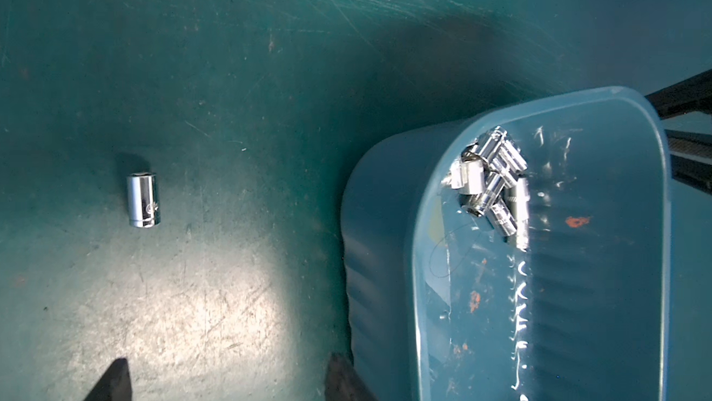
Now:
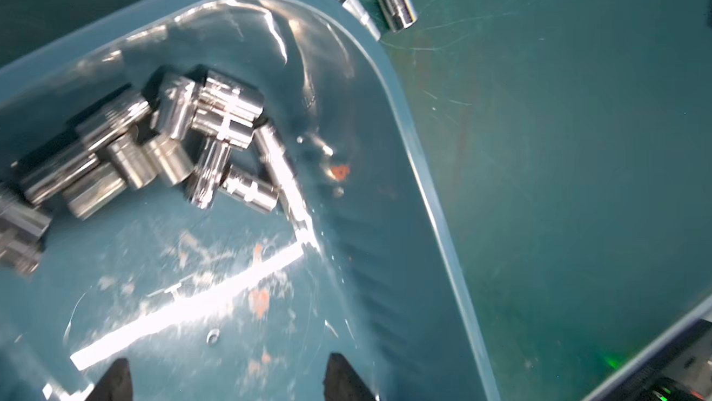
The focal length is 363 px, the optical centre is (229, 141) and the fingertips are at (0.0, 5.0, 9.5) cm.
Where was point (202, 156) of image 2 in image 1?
[487, 182]
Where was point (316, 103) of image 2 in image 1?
[566, 174]
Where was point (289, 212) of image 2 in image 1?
[516, 243]
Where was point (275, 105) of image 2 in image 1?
[532, 168]
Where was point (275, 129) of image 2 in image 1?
[528, 182]
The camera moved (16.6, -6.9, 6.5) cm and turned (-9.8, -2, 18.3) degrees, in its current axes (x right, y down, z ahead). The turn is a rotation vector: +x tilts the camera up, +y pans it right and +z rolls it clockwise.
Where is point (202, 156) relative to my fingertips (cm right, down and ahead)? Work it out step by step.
Same point in image 1: (487, 182)
Lens distortion: small
With the camera's turn undone = (487, 182) rotated by (9.8, 2, -18.3) degrees = (500, 32)
Shift in x = 500 - 202 = 298 px
Pixels from centre = 500 - 229 = 271 px
Depth = (focal length * move right - pixels from centre * move ahead) / shift = (363 * 16.6 - 271 * 6.5) / 298 = (6025.8 - 1761.5) / 298 = 4264.3 / 298 = 14.3 cm
Right of the camera = (x - centre x) * depth / focal length = (202 - 229) * 14.3 / 363 = -1.1 cm
Down from the camera = (y - centre y) * depth / focal length = (156 - 141) * 14.3 / 363 = 0.6 cm
Offset = (right, down, depth) - fingertips = (-1.1, 0.6, 14.3) - (0.0, 5.0, 9.5) = (-1.1, -4.4, 4.8) cm
Would closing now pinch that exact spot? no
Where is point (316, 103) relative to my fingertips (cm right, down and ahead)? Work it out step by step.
Same point in image 1: (566, 174)
Lens distortion: small
With the camera's turn undone = (566, 174) rotated by (9.8, 2, -18.3) degrees = (582, -3)
Shift in x = 582 - 316 = 266 px
Pixels from centre = 582 - 229 = 353 px
Depth = (focal length * move right - pixels from centre * move ahead) / shift = (363 * 16.6 - 353 * 6.5) / 266 = (6025.8 - 2294.5) / 266 = 3731.3 / 266 = 14.0 cm
Right of the camera = (x - centre x) * depth / focal length = (316 - 229) * 14.0 / 363 = 3.4 cm
Down from the camera = (y - centre y) * depth / focal length = (103 - 141) * 14.0 / 363 = -1.5 cm
Offset = (right, down, depth) - fingertips = (3.4, -1.5, 14.0) - (0.0, 5.0, 9.5) = (3.4, -6.5, 4.5) cm
Would closing now pinch that exact spot? no
